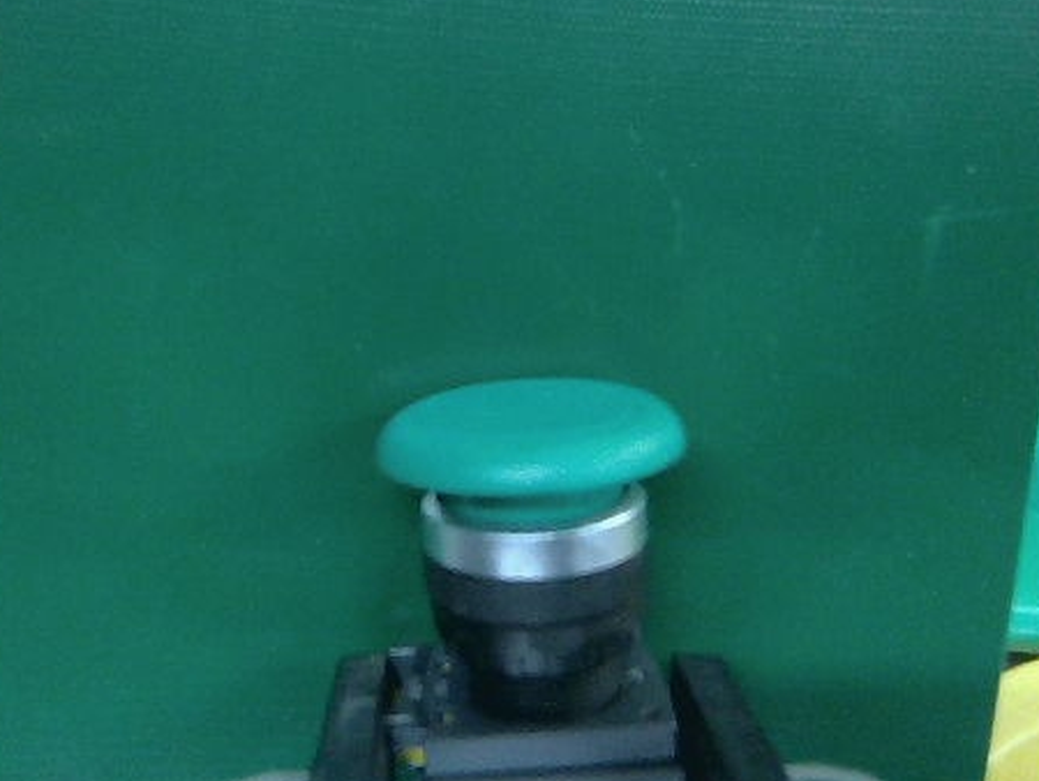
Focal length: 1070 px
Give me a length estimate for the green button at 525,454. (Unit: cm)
3.9 centimetres.
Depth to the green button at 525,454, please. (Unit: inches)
5.1 inches.
